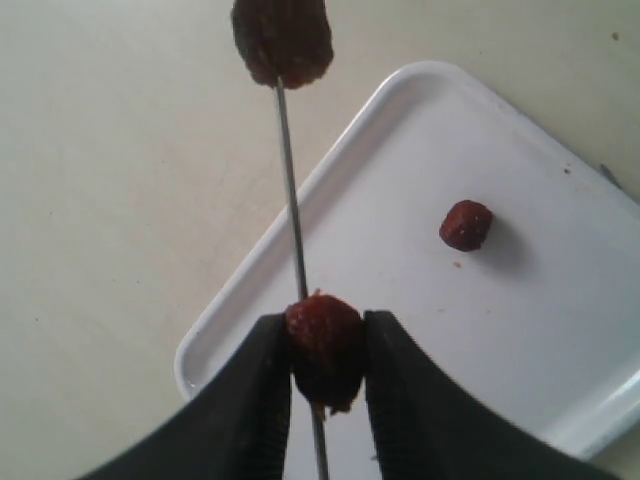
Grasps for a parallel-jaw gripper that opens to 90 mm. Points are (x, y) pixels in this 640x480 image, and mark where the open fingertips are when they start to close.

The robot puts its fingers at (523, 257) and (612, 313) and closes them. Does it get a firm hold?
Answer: No

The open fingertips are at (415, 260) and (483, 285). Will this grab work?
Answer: No

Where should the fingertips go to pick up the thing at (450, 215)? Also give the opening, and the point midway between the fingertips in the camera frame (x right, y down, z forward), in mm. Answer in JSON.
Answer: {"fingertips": [[433, 196], [505, 253]], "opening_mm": 45, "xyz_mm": [76, 4, 248]}

